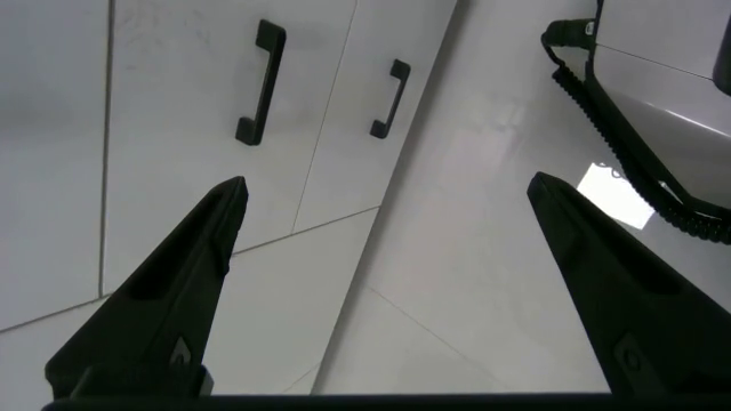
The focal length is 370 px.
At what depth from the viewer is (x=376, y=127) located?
18.18 inches

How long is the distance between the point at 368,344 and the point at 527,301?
0.377 meters

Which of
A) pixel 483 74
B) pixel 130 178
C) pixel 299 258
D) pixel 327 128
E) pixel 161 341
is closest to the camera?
pixel 161 341

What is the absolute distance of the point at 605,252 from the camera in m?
0.093

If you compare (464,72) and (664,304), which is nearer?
(664,304)

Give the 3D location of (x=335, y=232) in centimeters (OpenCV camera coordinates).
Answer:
(-4.1, 2.7, 51.6)

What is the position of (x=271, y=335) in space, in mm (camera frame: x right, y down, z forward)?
(-132, 173, 525)

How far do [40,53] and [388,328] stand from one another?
2.478 ft

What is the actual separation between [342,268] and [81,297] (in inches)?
13.57

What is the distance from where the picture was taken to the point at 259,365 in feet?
1.800

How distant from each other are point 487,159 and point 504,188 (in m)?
0.059

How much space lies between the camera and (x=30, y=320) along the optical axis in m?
0.272

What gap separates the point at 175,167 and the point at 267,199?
10.7cm

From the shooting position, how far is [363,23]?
36.6 centimetres

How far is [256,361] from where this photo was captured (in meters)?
0.533

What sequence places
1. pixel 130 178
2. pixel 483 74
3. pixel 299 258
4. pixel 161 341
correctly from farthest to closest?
pixel 483 74 → pixel 299 258 → pixel 130 178 → pixel 161 341

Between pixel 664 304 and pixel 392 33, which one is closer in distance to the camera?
pixel 664 304

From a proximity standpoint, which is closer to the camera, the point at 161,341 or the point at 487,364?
the point at 161,341

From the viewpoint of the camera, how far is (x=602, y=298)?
0.094 metres

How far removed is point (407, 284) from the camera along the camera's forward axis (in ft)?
2.585

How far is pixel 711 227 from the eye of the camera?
338 millimetres

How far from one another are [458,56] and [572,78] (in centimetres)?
21.9

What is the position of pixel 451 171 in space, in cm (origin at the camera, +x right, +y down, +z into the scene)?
(15.9, -7.5, 68.7)
